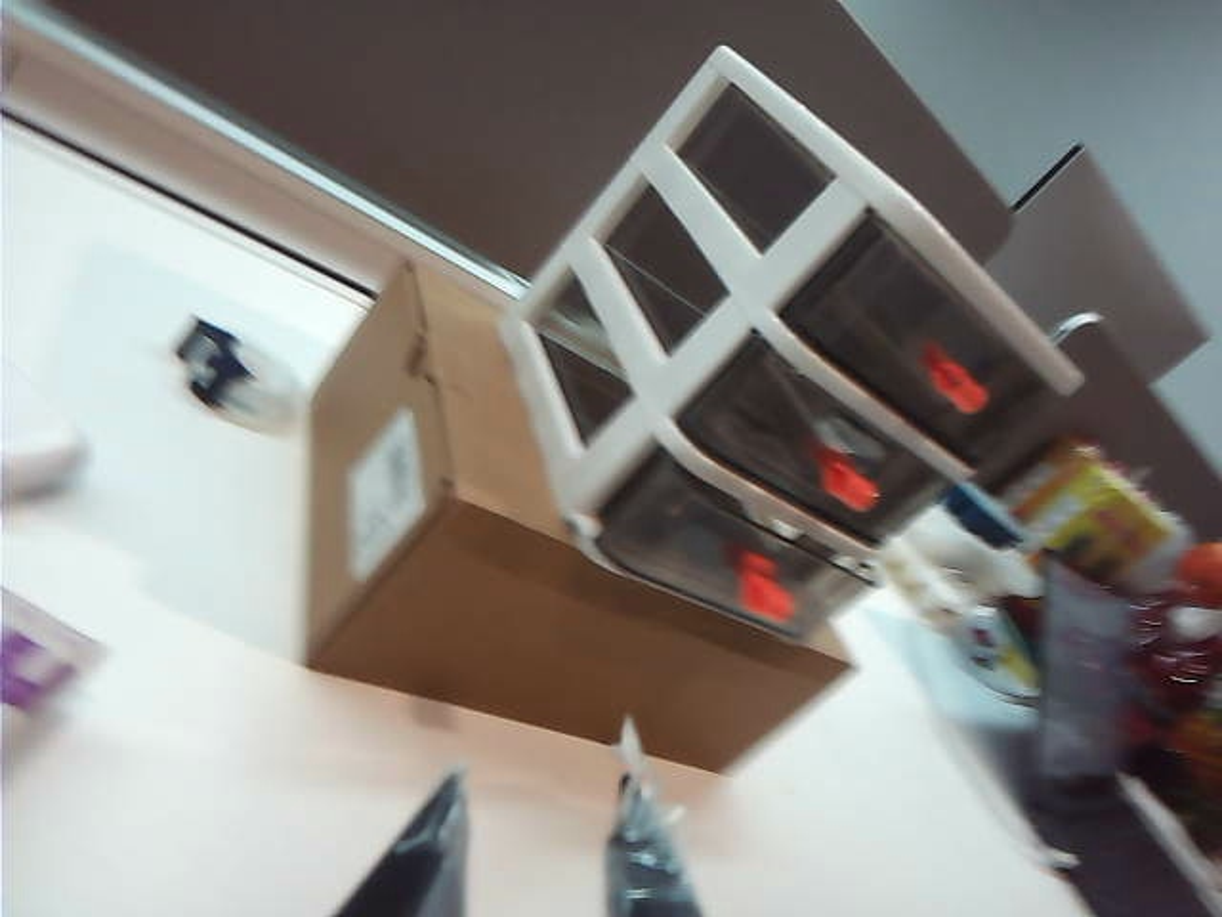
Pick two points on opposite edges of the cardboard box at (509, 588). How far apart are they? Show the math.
Real size ≈ 24.9 cm
Edges: (316, 400), (688, 763)
Size in the image = √((688 − 316)² + (763 − 400)²) = 520 px
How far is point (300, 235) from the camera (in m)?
0.561
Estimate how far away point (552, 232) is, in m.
0.730
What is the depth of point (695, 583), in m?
0.329
